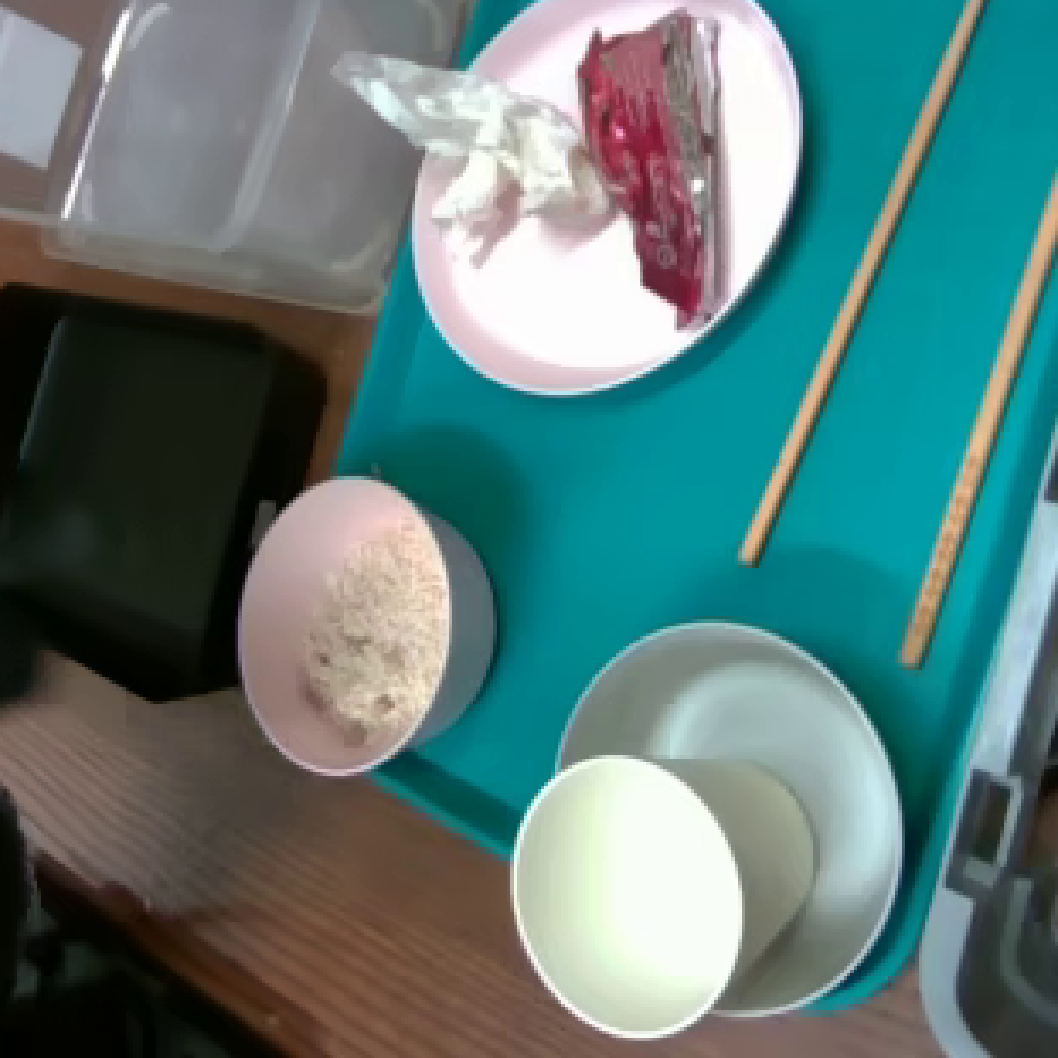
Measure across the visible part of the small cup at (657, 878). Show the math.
Real size ≈ 7.4 cm
Edges: (556, 777), (746, 967)
Size in the image = √((746 - 556)² + (967 - 777)²) = 269 px
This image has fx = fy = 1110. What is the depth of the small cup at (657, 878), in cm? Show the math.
Distance = focal length × real size / size in the image = 1110 × 7.4 / 269 = 30.5 cm
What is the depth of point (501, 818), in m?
0.440
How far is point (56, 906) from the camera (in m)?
0.568
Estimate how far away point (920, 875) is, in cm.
34.4
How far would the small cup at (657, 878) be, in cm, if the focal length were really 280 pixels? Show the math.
Distance = focal length × real size / size in the image = 280 × 7.4 / 269 = 7.7 cm
